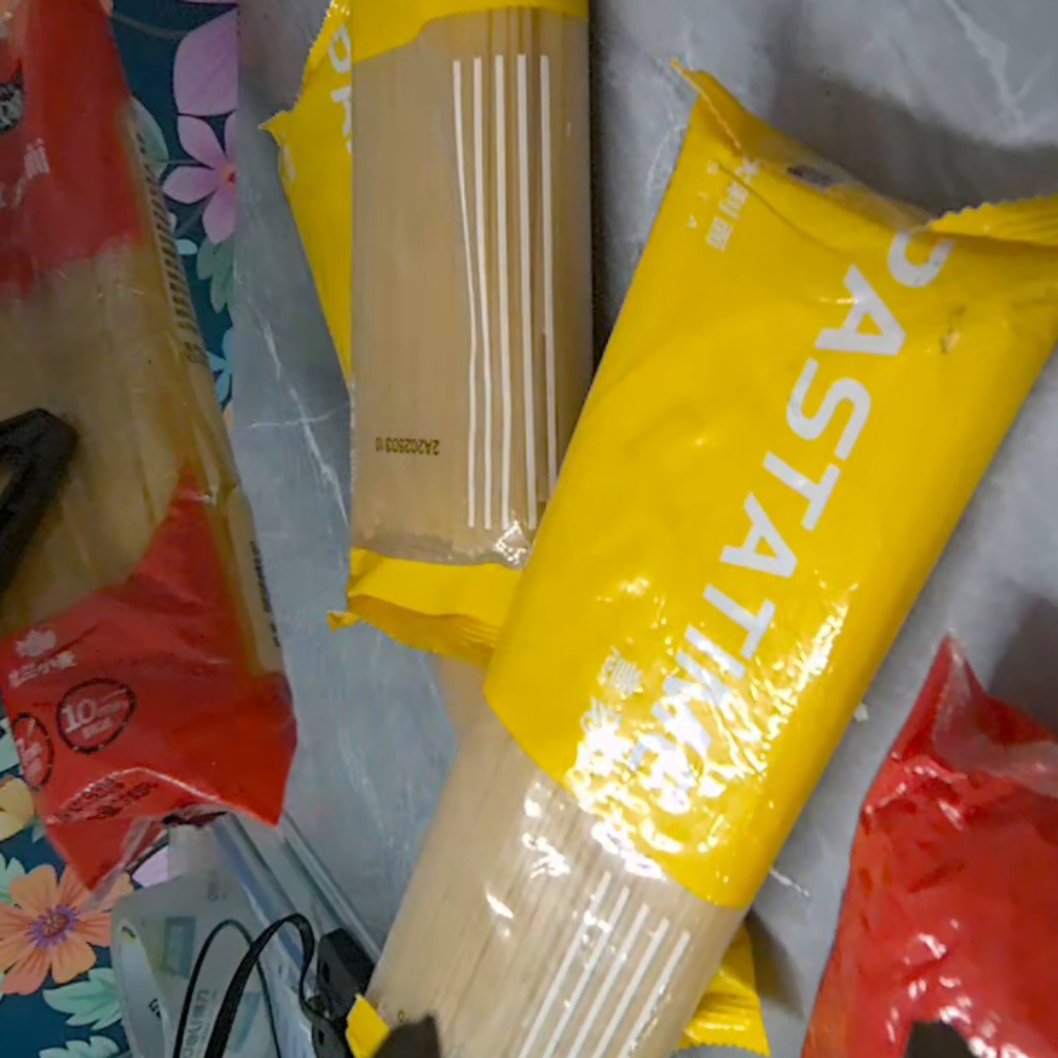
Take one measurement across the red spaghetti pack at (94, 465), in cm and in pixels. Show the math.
Actual span ≈ 25.8 cm
Opposite edges: (1, 38), (171, 816)
Span in the image = √((171 − 1)² + (816 − 38)²) = 796 px
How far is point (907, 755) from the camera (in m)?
0.168
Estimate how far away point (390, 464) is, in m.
0.265
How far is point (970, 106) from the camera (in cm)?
18.1
